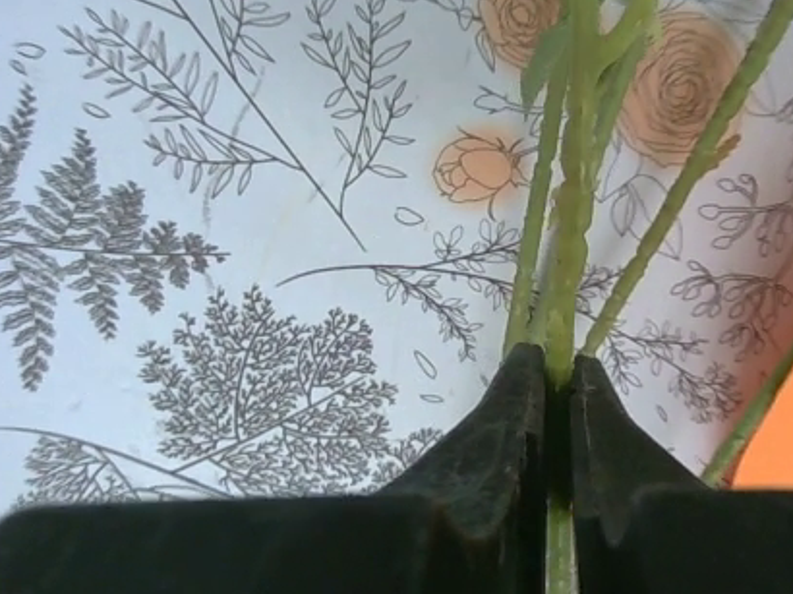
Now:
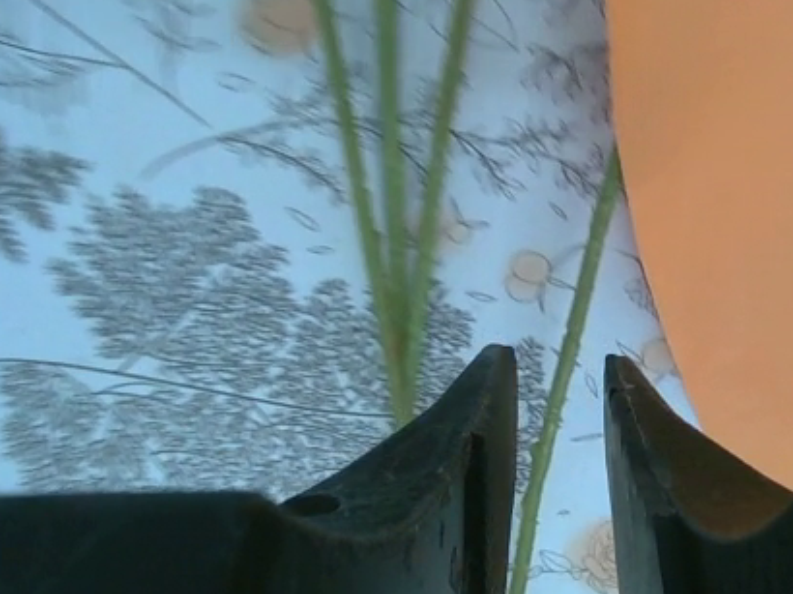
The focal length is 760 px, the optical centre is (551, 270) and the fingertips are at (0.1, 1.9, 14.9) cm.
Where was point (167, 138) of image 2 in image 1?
[320, 253]
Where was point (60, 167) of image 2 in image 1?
[194, 251]
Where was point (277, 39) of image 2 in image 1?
[466, 190]
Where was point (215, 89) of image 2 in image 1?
[386, 219]
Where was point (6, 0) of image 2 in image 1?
[207, 73]
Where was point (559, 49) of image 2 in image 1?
[715, 271]
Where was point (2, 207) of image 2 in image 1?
[112, 275]
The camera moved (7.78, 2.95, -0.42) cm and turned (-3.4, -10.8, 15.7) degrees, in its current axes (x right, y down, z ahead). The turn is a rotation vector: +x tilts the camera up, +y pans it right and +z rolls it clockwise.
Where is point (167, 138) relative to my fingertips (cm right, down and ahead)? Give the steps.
Match in image 1: (320, 253)
Lens distortion: small
Corrected for the turn = (320, 253) rotated by (3.4, 10.8, -15.7) degrees = (466, 252)
Disparity in x = 466 − 167 = 299 px
Pixels from centre = 466 − 551 = -85 px
Depth = (focal length × move right − pixels from centre × move ahead) / disparity = (760 × 7.78 − (-85) × (-0.42)) / 299 = (5912.8 − 35.7) / 299 = 5877.1 / 299 = 19.7 cm
Right of the camera = (x − centre x) × depth / focal length = (167 − 551) × 19.7 / 760 = -10.0 cm
Down from the camera = (y − centre y) × depth / focal length = (138 − 270) × 19.7 / 760 = -3.4 cm
From the fingertips = (right, down, depth) − fingertips = (-10.0, -3.4, 19.7) − (0.1, 1.9, 14.9) = (-10.1, -5.3, 4.8) cm
Would closing now pinch that exact spot? no
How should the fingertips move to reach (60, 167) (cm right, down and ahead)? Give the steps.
Match in image 1: (194, 251)
Lens distortion: small
Corrected for the turn = (194, 251) rotated by (3.4, 10.8, -15.7) degrees = (356, 281)
Disparity in x = 356 − 60 = 296 px
Pixels from centre = 356 − 551 = -195 px
Depth = (focal length × move right − pixels from centre × move ahead) / disparity = (760 × 7.78 − (-195) × (-0.42)) / 296 = (5912.8 − 81.9) / 296 = 5830.9 / 296 = 19.7 cm
Right of the camera ≈ -12.9 cm
Down from the camera ≈ -2.7 cm
From the fingertips = (right, down, depth) − fingertips = (-12.9, -2.7, 19.7) − (0.1, 1.9, 14.9) = (-13.0, -4.6, 4.8) cm
Would closing now pinch that exact spot? no
